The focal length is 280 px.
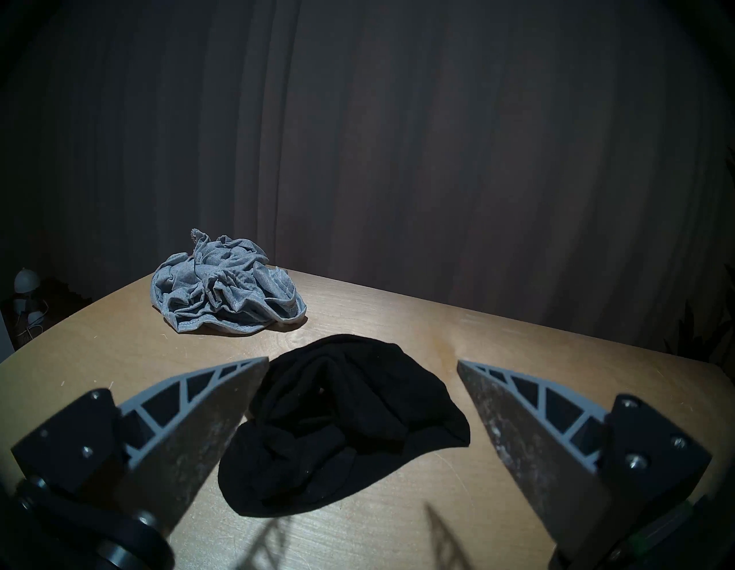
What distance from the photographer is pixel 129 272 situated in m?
1.275

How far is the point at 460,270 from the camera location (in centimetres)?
100.1

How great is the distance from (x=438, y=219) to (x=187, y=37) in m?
1.166

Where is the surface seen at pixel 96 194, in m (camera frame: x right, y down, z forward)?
(-1.329, -0.446, 1.156)

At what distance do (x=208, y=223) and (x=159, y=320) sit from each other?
0.927m

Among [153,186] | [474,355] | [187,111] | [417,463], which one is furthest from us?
[153,186]

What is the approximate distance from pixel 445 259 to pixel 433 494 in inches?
34.84

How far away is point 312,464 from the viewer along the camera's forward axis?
0.172m

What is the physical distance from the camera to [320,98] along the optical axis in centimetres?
85.5

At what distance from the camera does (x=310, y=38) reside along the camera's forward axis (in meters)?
0.783

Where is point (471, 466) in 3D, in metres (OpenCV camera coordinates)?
(0.087, 0.147, 0.209)

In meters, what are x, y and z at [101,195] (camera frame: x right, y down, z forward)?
(-1.282, -0.436, 1.147)

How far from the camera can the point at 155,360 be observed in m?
0.250

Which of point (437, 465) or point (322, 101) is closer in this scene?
point (437, 465)

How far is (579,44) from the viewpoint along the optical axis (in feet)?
2.053

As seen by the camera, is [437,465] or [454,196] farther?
[454,196]

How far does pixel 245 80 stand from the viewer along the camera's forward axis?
850 mm

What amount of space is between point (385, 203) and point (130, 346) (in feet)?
2.721

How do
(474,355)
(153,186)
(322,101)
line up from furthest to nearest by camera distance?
(153,186), (322,101), (474,355)

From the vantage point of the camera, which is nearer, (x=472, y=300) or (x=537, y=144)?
(x=537, y=144)

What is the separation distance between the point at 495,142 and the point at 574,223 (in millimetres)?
360

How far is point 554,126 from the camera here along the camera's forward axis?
0.743m

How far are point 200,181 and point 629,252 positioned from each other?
1.574m
